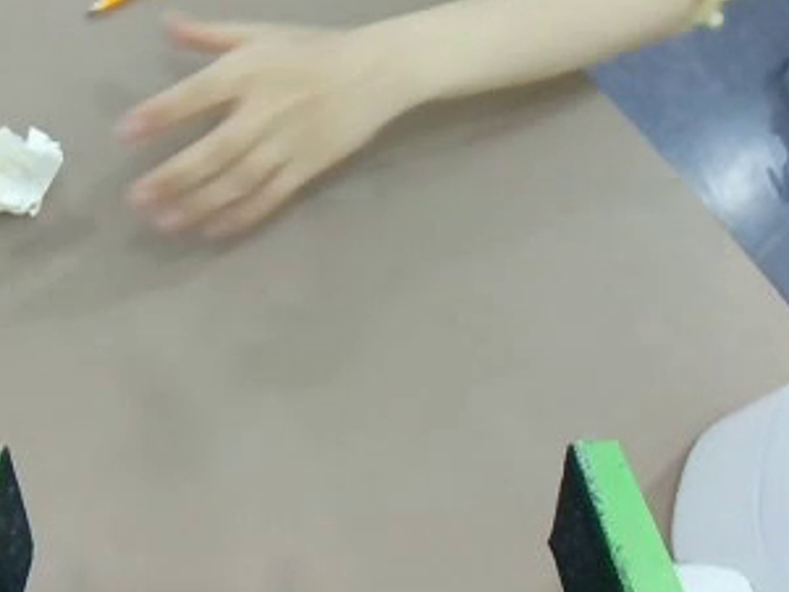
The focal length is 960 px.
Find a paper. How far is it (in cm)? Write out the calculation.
Location: (17, 171)
Edge pixels: (3, 211), (9, 130)
Size in the image = √((9 − 3)² + (211 − 130)²) = 81 px
Actual size ≈ 4.5 cm
Depth = focal length × actual size ÷ size in the image = 960 × 4.5 ÷ 81 = 53.3 cm
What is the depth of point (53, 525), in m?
0.453
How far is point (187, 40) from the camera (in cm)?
53.8
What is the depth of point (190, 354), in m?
0.506
